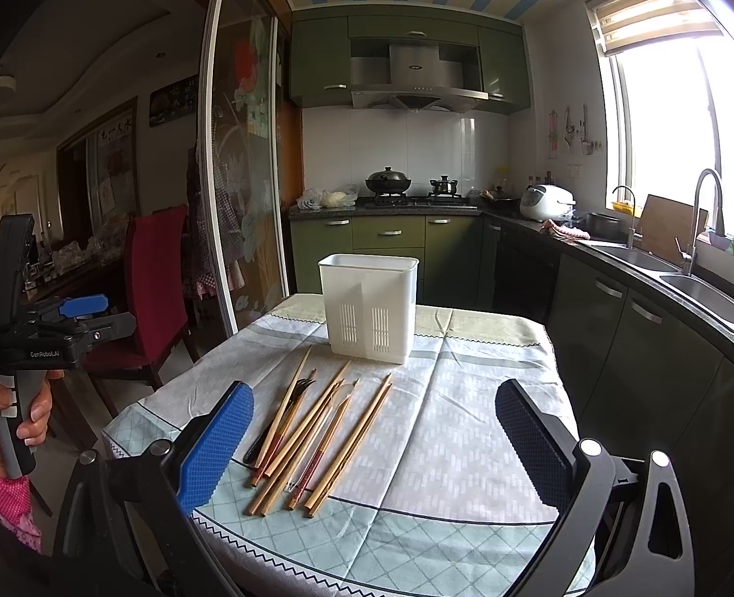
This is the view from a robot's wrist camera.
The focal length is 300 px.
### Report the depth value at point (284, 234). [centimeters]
181.9 centimeters

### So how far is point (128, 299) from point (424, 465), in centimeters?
108.4 centimeters

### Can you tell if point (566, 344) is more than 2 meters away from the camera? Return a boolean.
False

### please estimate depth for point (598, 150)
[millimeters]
1153 millimeters

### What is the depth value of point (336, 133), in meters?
2.092 meters

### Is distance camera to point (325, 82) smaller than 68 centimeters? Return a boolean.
False

